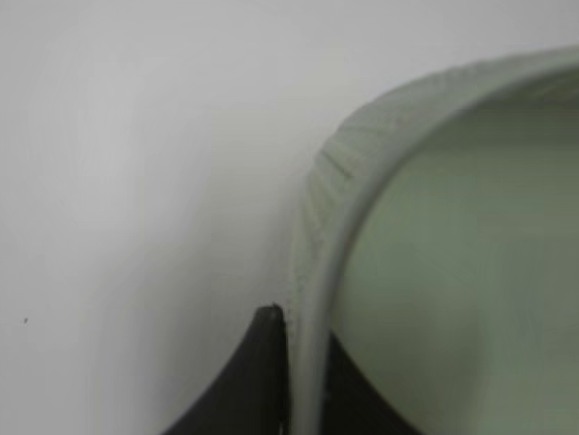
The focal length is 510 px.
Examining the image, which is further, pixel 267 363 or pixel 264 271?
pixel 264 271

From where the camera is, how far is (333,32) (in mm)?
261

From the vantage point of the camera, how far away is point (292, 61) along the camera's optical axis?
0.258m

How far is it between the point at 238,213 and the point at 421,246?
0.339 ft

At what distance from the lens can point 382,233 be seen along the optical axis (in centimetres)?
18.5

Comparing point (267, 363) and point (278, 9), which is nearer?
point (267, 363)

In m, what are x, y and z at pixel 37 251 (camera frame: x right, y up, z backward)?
(-0.119, -0.016, -0.242)

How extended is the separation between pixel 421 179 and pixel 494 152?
0.030 m

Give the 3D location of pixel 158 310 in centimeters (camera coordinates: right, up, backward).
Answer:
(-6.5, -4.6, -25.4)

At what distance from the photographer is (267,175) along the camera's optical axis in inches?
10.22

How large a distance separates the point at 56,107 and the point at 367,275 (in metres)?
0.165

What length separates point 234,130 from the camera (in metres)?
0.255

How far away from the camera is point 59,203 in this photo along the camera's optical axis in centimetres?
24.3

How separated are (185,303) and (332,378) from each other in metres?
0.181

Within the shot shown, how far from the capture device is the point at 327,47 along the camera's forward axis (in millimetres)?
261

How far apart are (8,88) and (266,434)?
0.741 ft

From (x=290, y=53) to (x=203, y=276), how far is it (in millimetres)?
121

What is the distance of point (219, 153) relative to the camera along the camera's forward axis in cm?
25.5

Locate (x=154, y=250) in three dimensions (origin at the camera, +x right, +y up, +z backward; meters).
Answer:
(-0.067, -0.016, -0.252)

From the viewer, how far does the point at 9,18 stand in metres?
0.233
